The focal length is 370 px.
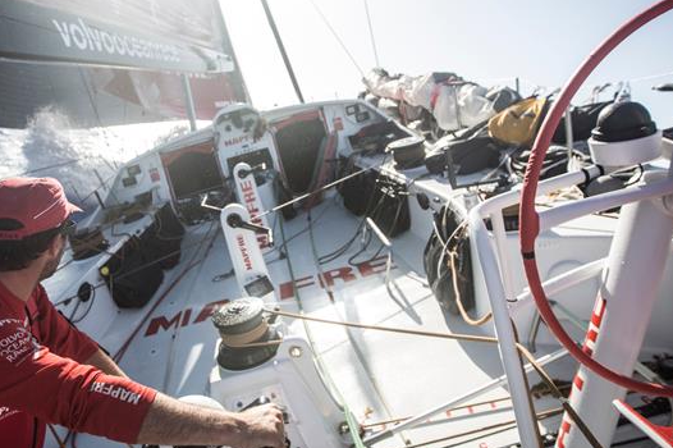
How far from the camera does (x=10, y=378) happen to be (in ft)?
3.16

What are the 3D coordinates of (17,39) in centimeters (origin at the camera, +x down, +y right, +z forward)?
(-118, -203, 196)

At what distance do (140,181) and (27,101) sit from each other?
12.0ft

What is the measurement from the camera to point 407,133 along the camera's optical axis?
6.47m

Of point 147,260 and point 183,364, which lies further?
point 147,260

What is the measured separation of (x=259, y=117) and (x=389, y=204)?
9.53 ft

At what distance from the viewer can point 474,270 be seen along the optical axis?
9.70ft

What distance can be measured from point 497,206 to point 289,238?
4586 millimetres

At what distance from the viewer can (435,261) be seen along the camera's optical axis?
323 centimetres

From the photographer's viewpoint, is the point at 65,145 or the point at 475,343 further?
the point at 65,145

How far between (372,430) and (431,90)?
5.15 metres

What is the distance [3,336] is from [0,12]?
2148 millimetres

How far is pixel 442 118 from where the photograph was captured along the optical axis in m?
5.80

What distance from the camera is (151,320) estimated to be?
401 cm

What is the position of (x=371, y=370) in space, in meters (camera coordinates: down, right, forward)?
(1.03, 0.22, 2.83)

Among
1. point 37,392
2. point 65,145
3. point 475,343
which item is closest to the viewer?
point 37,392

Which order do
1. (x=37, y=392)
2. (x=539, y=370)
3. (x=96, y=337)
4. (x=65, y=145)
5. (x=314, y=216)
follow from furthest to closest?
1. (x=65, y=145)
2. (x=314, y=216)
3. (x=96, y=337)
4. (x=539, y=370)
5. (x=37, y=392)

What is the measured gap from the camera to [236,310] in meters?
1.72

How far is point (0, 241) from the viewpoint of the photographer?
1.18 m

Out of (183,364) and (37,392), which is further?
(183,364)

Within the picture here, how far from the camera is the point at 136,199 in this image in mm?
5990

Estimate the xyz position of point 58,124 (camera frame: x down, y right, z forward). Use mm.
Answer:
(-2479, -6952, 8053)

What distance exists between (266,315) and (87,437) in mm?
1954
